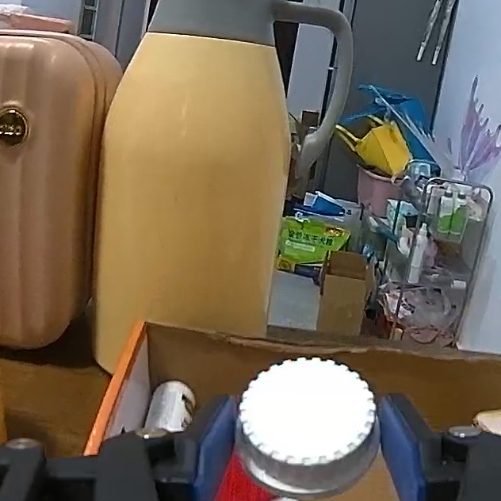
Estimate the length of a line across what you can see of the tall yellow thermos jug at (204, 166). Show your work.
Physical size ≈ 13.4 cm
Edges: (102, 142), (285, 186)
Apparent size = √((285 − 102)² + (186 − 142)²) = 188 px
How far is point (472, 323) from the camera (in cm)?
203.4
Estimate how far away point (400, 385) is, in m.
0.402
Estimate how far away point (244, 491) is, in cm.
25.4
